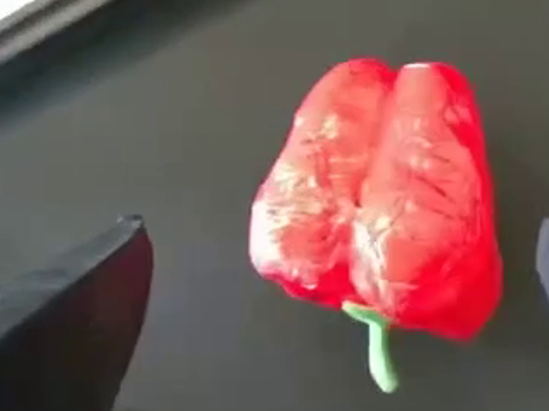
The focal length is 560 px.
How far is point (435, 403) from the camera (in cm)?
17.5
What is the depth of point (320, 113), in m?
0.147
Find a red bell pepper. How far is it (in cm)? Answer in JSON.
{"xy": [372, 244], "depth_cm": 12.6}
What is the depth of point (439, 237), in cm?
12.4
